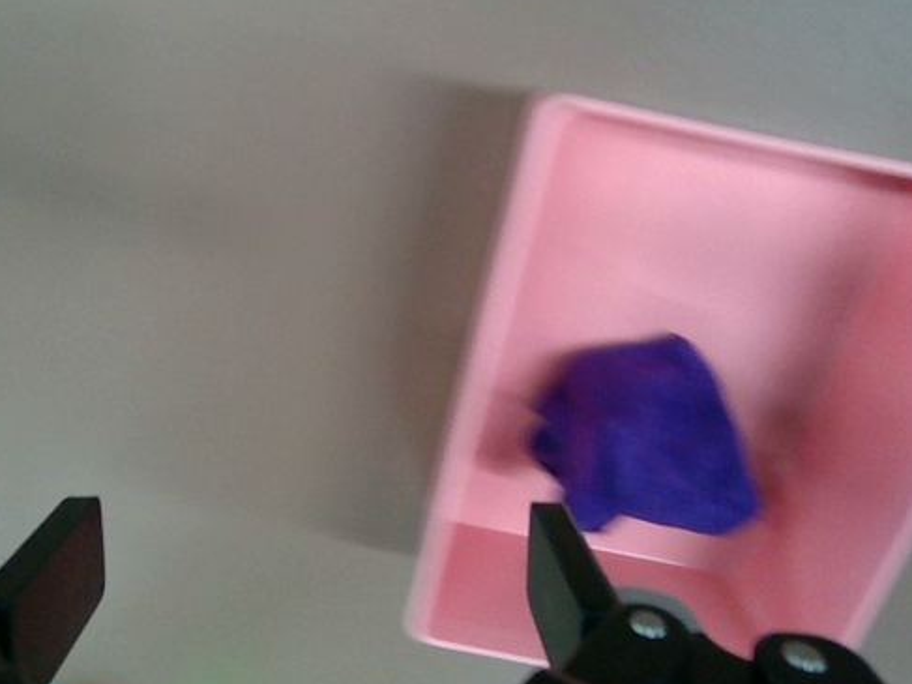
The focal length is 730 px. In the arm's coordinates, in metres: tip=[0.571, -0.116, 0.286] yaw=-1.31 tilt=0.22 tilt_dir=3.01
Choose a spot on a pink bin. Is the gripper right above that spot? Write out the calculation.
Pink bin: at (667, 212)
Where the gripper would land: (388, 201)
Error right in the image ≈ 0.166 m
Error up in the image ≈ -0.005 m
Image right, in the arm's axes = (cos(yaw), sin(yaw)) = (cos(-1.31), sin(-1.31)) = (0.258, -0.966)
Image up, in the arm's axes = (-sin(yaw), cos(yaw)) = (0.966, 0.258)
Move = error right × image right + error up × image up = 0.166 × (0.258, -0.966) + (-0.005) × (0.966, 0.258) = (0.038, -0.162) m
Goal = tip + move = (0.571, -0.116) + (0.038, -0.162) = (0.609, -0.278) m
Distance to move = √(0.038² + (-0.162)²) = 0.166 m
Lined up (within 0.02 m)? 0.166 ≥ 0.02, so no
